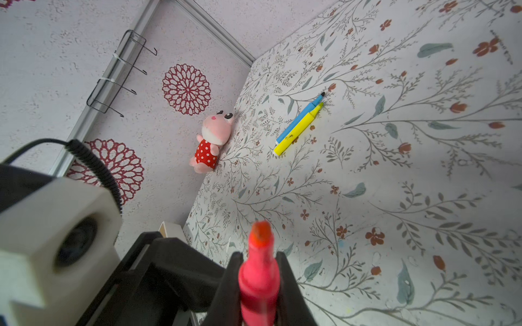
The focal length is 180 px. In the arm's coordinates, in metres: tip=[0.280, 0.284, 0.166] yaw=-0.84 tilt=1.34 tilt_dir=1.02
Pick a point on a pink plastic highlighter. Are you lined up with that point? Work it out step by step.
Pink plastic highlighter: at (258, 277)
Spot straight below the gripper: (384, 291)
Offset right in the picture ≈ 0.028 m (as if seen from straight overhead; perspective puts the point's pixel left of the landing spot)
Offset up in the picture ≈ -0.014 m (as if seen from straight overhead; perspective puts the point's pixel above the landing spot)
Picture right, in the arm's axes = (cos(yaw), sin(yaw)) = (cos(-0.84), sin(-0.84)) = (0.667, -0.745)
Picture up, in the arm's axes = (-sin(yaw), cos(yaw)) = (0.745, 0.667)
Move = offset right * picture right + offset up * picture up = 0.028 * (0.667, -0.745) + (-0.014) * (0.745, 0.667) = (0.008, -0.030) m
Goal = tip + move = (0.280, 0.284) + (0.008, -0.030) = (0.288, 0.254) m
Distance to move = sqrt(0.008^2 + (-0.030)^2) = 0.031 m
Lined up (within 0.02 m)? 0.031 >= 0.02, so no
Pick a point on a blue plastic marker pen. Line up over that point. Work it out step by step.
Blue plastic marker pen: at (312, 104)
Spot straight below the gripper: (384, 291)
Offset right in the picture ≈ 0.006 m (as if seen from straight overhead; perspective puts the point's pixel left of the landing spot)
Offset up in the picture ≈ 0.255 m
Picture right, in the arm's axes = (cos(yaw), sin(yaw)) = (cos(-0.84), sin(-0.84)) = (0.667, -0.745)
Picture up, in the arm's axes = (-sin(yaw), cos(yaw)) = (0.745, 0.667)
Move = offset right * picture right + offset up * picture up = 0.006 * (0.667, -0.745) + 0.255 * (0.745, 0.667) = (0.194, 0.166) m
Goal = tip + move = (0.280, 0.284) + (0.194, 0.166) = (0.474, 0.450) m
Distance to move = sqrt(0.194^2 + 0.166^2) = 0.255 m
Already lined up (within 0.02 m)? 0.255 >= 0.02, so no
